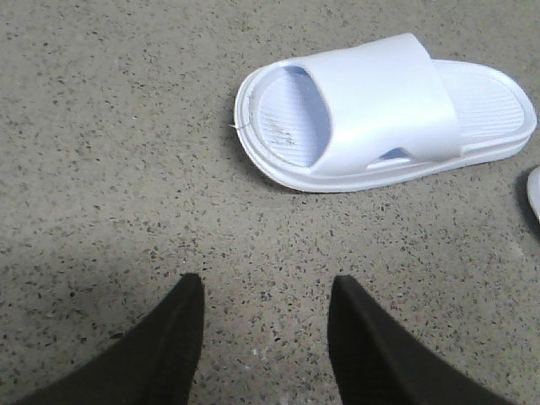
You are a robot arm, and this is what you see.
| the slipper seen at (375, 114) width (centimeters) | 9 |
